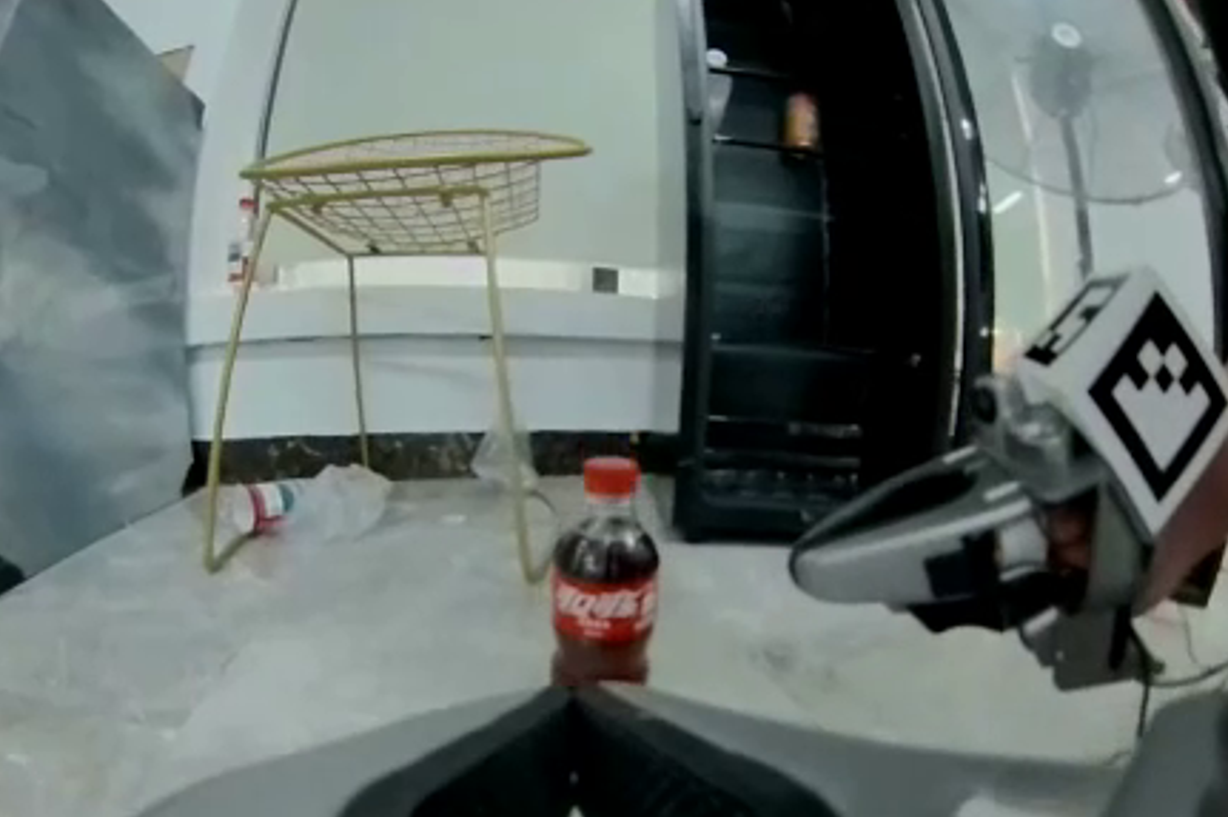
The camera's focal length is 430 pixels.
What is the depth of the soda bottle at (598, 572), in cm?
22.8
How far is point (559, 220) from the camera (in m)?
1.01
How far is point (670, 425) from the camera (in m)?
0.58
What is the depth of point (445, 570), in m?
0.45
